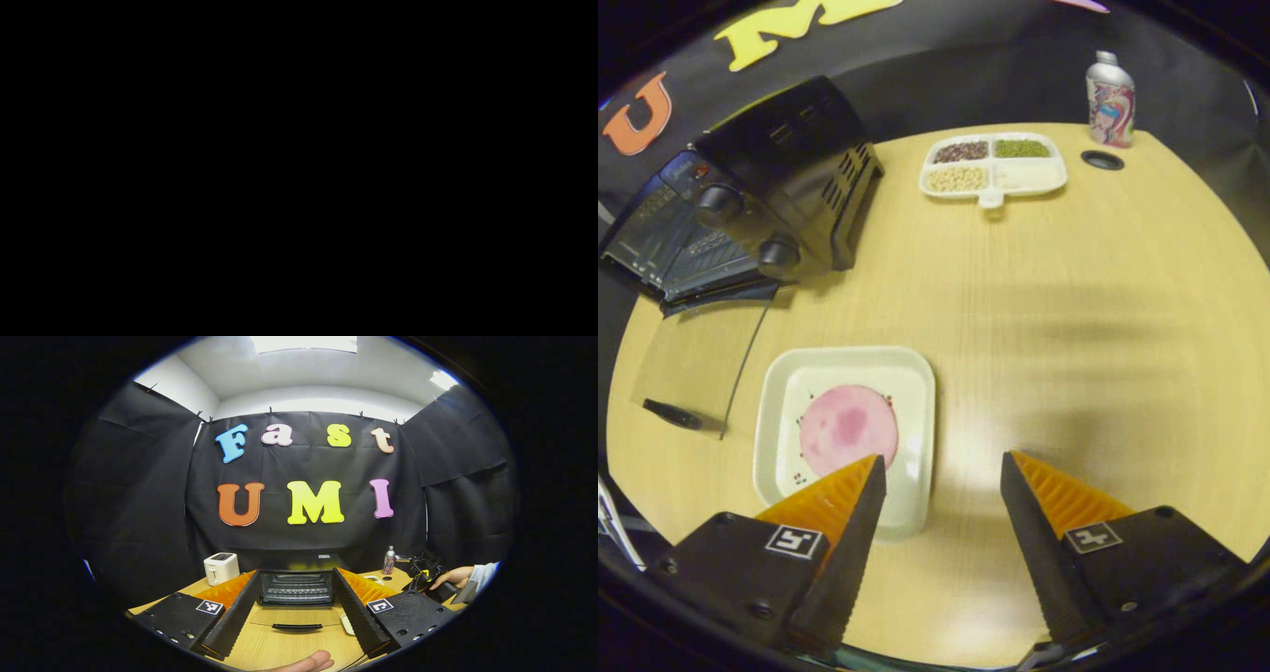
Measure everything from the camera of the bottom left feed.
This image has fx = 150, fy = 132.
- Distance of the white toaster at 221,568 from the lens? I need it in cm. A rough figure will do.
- Approximately 52 centimetres.
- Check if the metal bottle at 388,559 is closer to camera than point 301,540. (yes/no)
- yes
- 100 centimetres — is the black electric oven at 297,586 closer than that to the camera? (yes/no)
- yes
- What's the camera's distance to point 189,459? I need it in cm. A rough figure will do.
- The depth is 80 centimetres.
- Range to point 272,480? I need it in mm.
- I'd estimate 885 millimetres.
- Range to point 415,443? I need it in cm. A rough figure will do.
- 79 centimetres, roughly.
